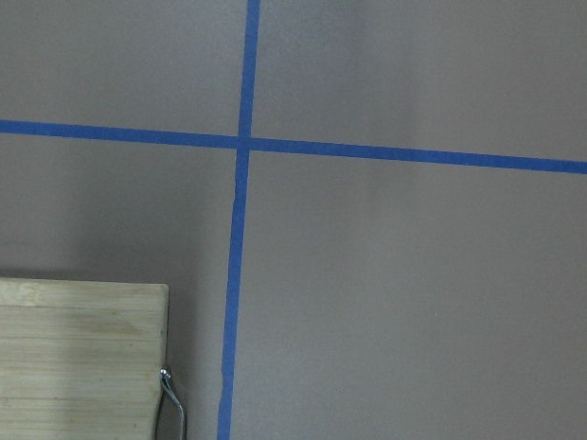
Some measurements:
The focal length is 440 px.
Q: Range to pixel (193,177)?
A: It's about 35.1 cm away.
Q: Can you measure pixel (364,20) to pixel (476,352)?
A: It's about 29.0 cm.
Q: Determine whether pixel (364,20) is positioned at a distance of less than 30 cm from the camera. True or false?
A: false
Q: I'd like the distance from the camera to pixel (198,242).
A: Roughly 35.0 cm from the viewpoint.
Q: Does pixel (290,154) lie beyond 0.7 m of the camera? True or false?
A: false
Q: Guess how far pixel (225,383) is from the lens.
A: Roughly 34.9 cm.
